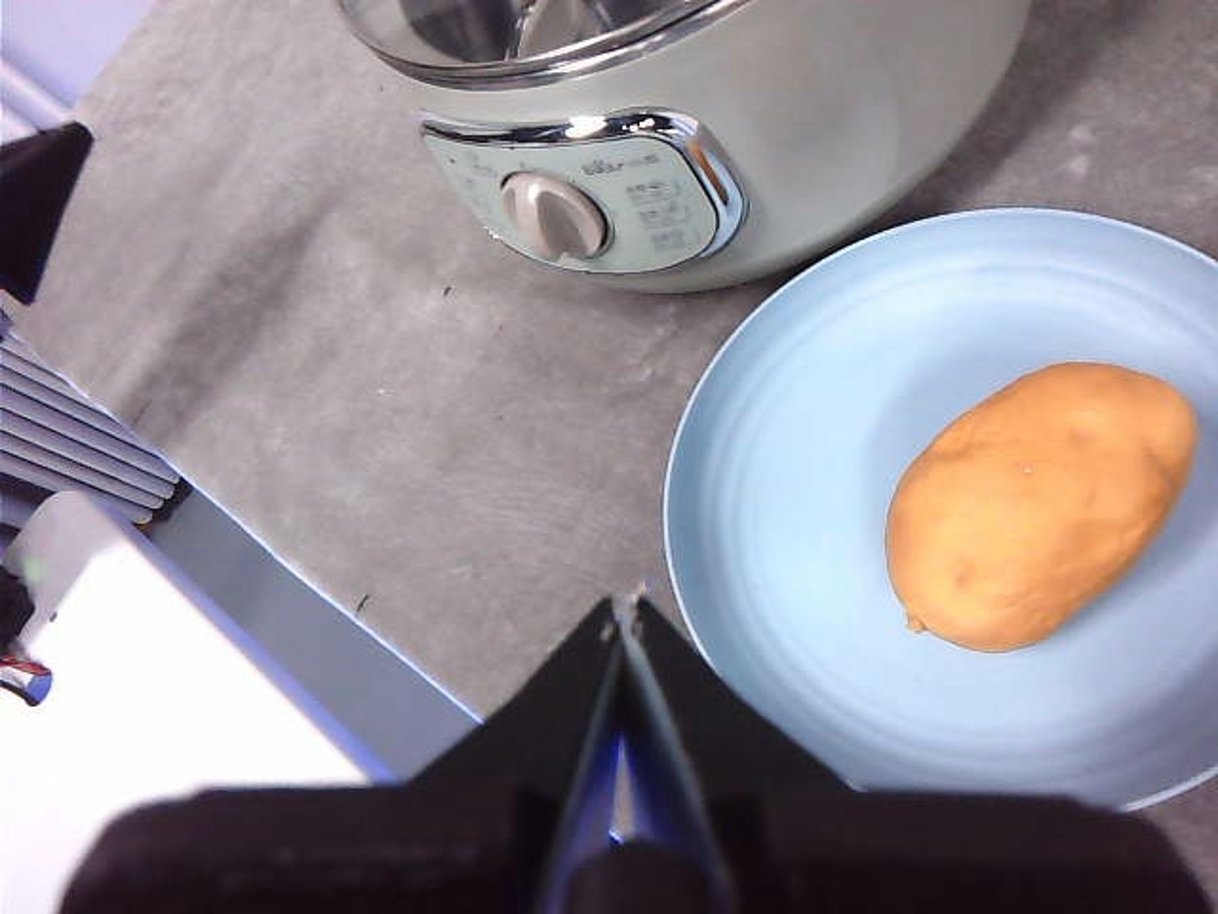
Could you check which is nearer to the camera, the plate located at <813, 408> or the tan potato located at <1038, 496>? the tan potato
What's the distance to the lid located at <514, 42> from the camera position? 373mm
What's the overall length of the tan potato located at <1038, 496>? 94mm
